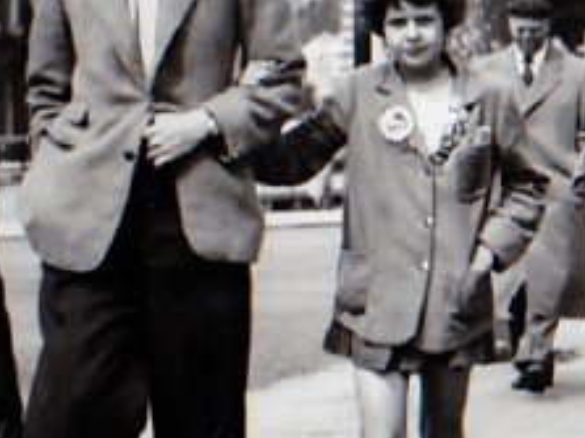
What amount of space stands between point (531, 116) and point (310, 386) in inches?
85.6

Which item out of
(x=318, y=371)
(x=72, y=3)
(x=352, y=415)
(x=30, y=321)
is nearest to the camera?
(x=72, y=3)

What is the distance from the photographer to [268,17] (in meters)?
4.76

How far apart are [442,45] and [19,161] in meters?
36.6

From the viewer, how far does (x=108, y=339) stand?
4.66 meters

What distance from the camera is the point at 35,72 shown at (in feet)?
15.7

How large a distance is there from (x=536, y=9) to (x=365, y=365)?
16.2 ft

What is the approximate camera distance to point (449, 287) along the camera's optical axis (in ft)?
16.0

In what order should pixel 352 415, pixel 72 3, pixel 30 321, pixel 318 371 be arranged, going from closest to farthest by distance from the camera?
pixel 72 3, pixel 352 415, pixel 318 371, pixel 30 321

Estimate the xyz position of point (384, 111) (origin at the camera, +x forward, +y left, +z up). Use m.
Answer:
(5.00, -0.23, 0.27)

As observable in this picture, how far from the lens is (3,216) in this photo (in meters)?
33.9

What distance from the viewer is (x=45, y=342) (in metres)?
4.72

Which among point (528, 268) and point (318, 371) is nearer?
point (528, 268)

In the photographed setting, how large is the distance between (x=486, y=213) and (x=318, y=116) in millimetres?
481

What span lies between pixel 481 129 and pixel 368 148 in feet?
0.93

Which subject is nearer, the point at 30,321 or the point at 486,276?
the point at 486,276

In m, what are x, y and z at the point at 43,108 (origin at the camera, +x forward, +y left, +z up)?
(4.77, 0.58, 0.26)

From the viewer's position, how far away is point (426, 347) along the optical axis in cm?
485

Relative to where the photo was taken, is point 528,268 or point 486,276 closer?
point 486,276

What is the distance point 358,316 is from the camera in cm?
494

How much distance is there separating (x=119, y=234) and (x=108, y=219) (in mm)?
67

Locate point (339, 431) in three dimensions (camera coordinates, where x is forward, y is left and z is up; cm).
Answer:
(892, -21, -93)

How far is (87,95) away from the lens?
185 inches
